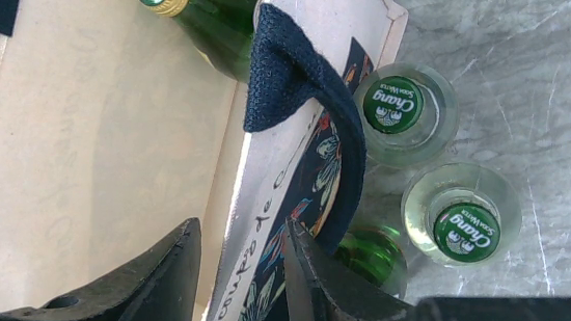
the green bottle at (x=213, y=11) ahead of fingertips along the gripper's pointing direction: 156 millimetres
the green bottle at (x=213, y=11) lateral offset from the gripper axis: left by 22 millimetres
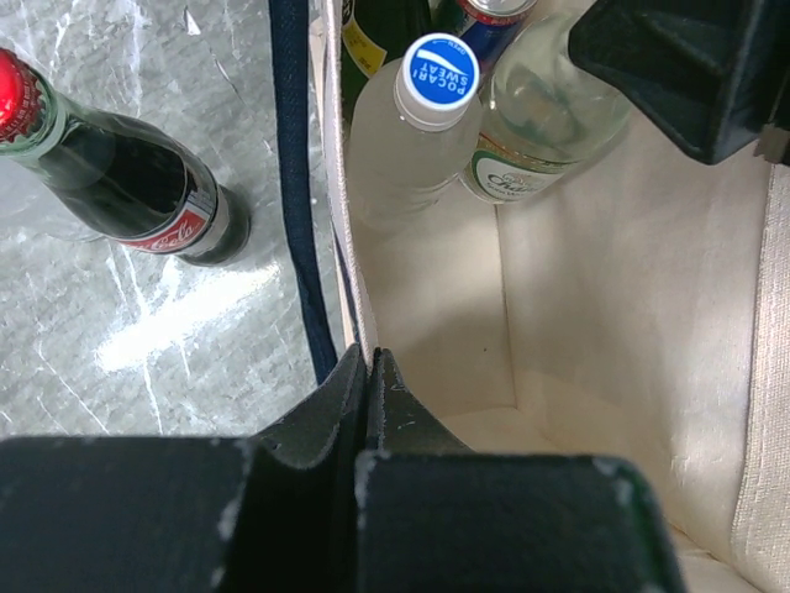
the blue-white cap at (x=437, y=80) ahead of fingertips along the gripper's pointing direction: 94 millimetres
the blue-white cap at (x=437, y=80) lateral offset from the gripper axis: right by 21 millimetres
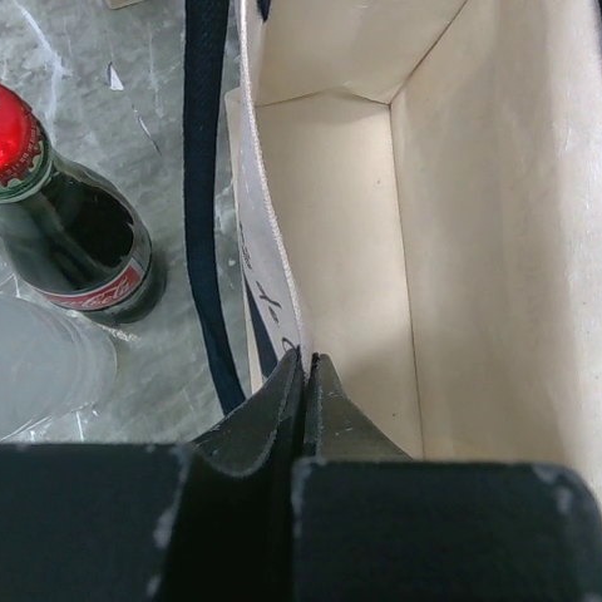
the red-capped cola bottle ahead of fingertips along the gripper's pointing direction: 47 millimetres
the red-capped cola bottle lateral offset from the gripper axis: left by 88 millimetres
